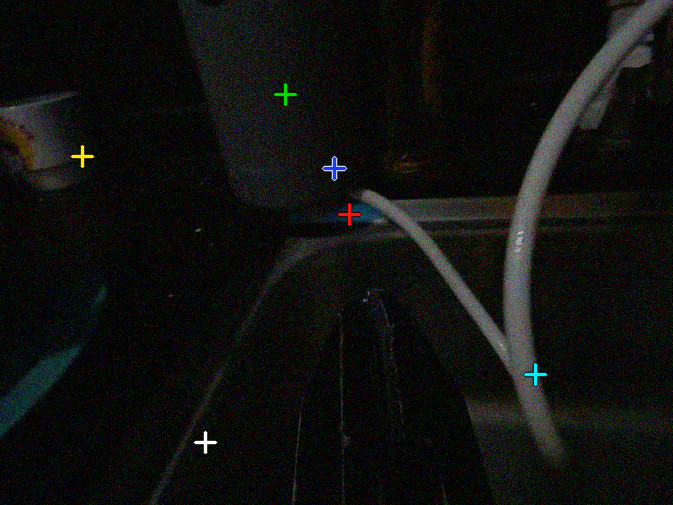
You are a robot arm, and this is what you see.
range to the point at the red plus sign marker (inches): 12.0
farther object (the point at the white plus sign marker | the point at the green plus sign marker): point at the green plus sign marker
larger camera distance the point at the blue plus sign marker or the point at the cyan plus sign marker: point at the blue plus sign marker
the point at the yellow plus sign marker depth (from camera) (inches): 16.1
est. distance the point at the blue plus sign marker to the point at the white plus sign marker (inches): 7.2
